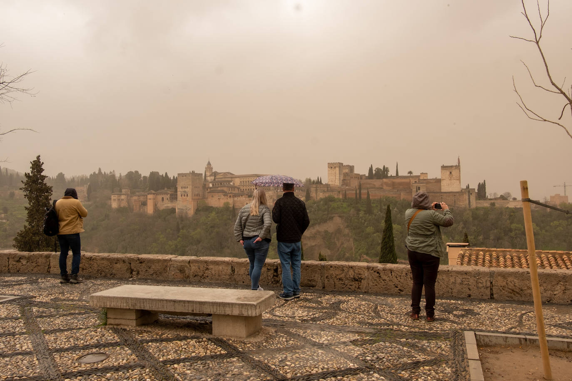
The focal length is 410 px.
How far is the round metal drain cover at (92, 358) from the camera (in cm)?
323.6
